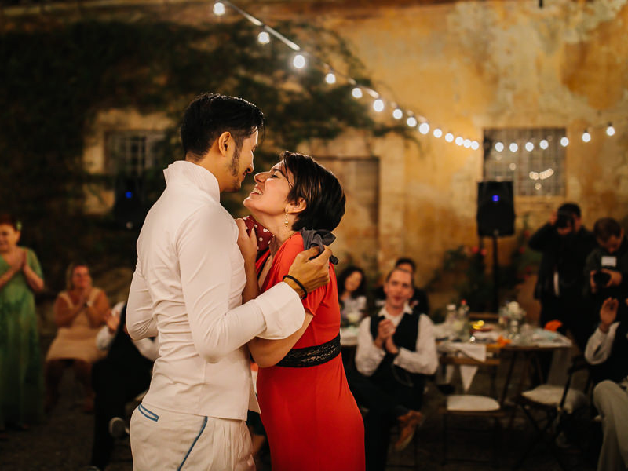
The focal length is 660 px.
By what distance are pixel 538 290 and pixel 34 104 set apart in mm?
7252

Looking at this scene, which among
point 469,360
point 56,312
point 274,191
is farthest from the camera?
point 56,312

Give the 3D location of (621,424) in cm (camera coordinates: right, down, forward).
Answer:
(167, 103, 353)

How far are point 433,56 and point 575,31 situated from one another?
6.08ft

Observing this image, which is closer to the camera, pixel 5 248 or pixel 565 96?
pixel 5 248

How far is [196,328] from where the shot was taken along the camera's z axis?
155 centimetres

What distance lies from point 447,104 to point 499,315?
4110 mm

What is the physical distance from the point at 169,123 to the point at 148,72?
0.80 metres

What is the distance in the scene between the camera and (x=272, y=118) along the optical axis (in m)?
9.09

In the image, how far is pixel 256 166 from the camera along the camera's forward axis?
9.18m

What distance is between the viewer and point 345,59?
8.95 meters

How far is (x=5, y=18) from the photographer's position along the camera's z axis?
9.58 metres

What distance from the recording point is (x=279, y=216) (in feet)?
6.54

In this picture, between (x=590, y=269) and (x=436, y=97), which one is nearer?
(x=590, y=269)

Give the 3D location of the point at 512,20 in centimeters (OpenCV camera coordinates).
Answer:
(262, -285, 863)

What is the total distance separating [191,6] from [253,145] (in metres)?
8.27

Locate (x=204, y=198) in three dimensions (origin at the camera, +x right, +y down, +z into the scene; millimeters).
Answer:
(-281, -94, 1691)

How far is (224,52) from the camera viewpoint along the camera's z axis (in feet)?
30.4

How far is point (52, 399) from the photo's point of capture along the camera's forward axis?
555cm

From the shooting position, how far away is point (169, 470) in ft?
5.44

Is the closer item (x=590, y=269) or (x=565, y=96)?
(x=590, y=269)

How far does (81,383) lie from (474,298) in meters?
4.88

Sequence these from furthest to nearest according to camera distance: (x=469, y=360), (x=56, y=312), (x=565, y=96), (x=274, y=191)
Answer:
(x=565, y=96) > (x=56, y=312) > (x=469, y=360) > (x=274, y=191)
